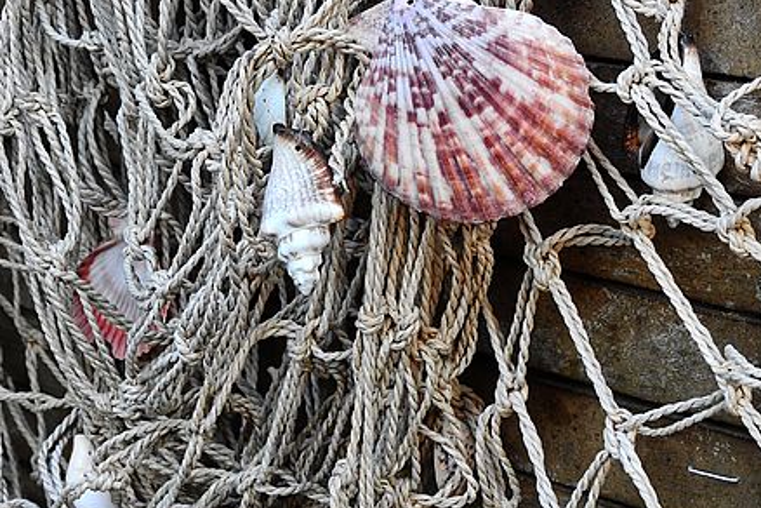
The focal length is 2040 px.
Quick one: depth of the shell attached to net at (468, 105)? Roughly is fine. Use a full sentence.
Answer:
The camera is separated from the shell attached to net at (468, 105) by 64 centimeters.
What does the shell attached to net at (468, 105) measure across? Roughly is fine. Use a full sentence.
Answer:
To grasp the shell attached to net at (468, 105), the gripper must open about 8 centimeters.
